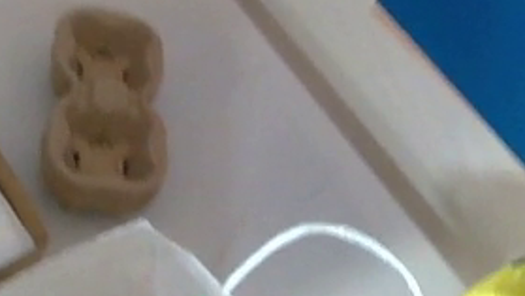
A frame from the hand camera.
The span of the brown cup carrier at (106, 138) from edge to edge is ninety-three millimetres.
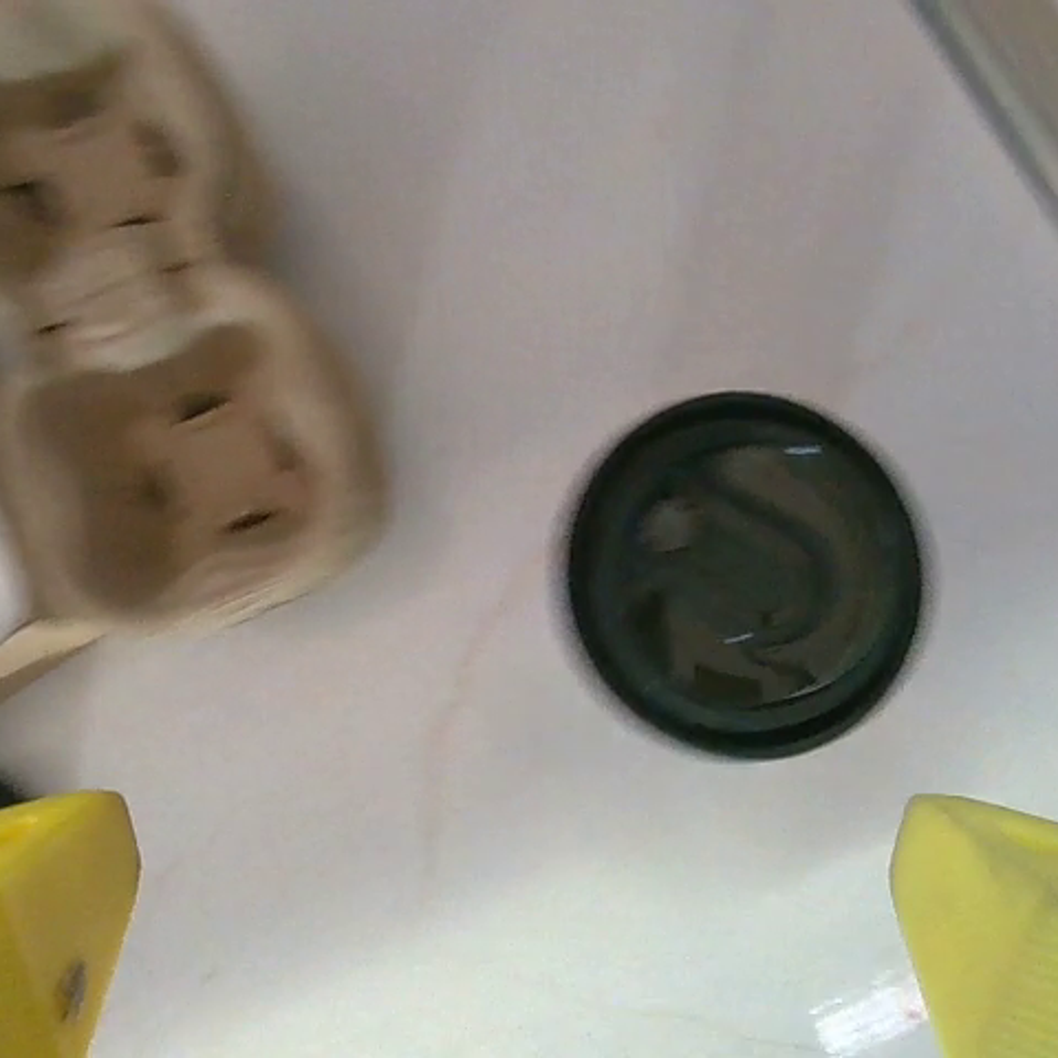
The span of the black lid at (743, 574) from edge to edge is eighty-three millimetres.
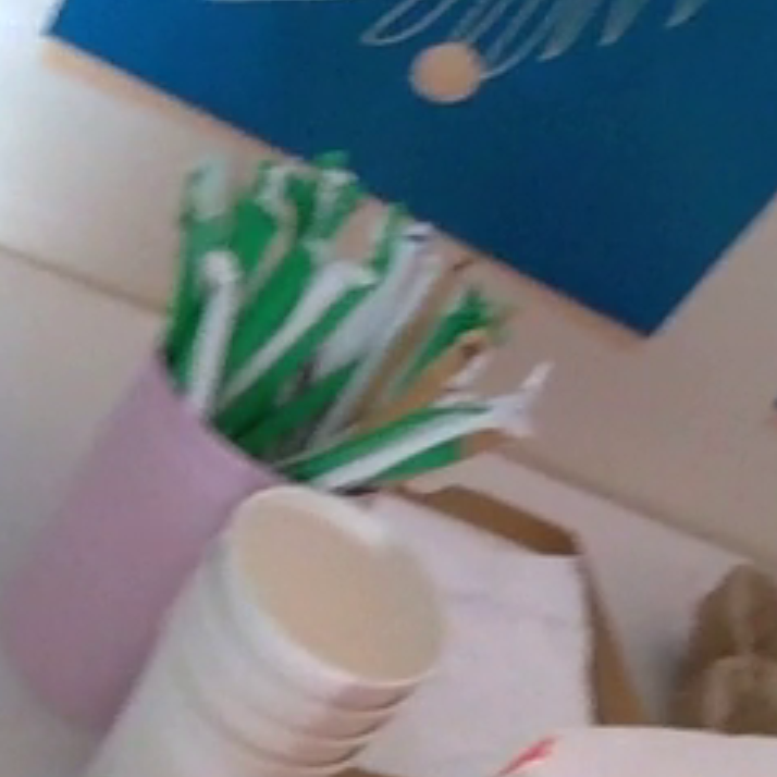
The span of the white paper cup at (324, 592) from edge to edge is eighty-three millimetres.
